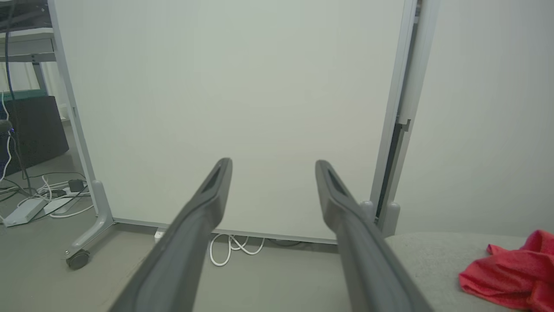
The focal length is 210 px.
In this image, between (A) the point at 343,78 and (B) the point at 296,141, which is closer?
(A) the point at 343,78

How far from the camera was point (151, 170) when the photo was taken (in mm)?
723

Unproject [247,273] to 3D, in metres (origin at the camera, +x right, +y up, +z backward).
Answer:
(-0.090, -0.393, -0.692)

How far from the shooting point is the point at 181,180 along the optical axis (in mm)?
723

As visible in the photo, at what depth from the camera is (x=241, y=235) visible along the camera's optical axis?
852 millimetres

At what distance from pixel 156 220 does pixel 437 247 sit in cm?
86.5

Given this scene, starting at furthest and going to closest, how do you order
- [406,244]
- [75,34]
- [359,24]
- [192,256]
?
1. [75,34]
2. [359,24]
3. [406,244]
4. [192,256]

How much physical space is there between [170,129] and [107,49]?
28.8cm

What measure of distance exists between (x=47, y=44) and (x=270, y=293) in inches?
42.59

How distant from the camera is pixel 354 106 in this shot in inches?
22.56

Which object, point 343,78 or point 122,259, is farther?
point 122,259

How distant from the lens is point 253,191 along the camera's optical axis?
2.309ft

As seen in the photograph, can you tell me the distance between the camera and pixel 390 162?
24.52 inches

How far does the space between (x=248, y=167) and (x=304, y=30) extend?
0.415 metres

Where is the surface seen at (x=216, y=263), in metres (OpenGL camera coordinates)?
(-0.201, -0.377, -0.728)

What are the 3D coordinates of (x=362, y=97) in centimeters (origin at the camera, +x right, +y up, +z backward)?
(23.6, 15.2, -56.3)

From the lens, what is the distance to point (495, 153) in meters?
0.564

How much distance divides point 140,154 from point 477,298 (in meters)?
0.862

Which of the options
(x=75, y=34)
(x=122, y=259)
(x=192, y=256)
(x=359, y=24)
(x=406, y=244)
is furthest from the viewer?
(x=122, y=259)

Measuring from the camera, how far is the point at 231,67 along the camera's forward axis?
57.6cm

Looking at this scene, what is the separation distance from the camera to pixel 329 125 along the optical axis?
599mm

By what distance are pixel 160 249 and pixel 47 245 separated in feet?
3.790
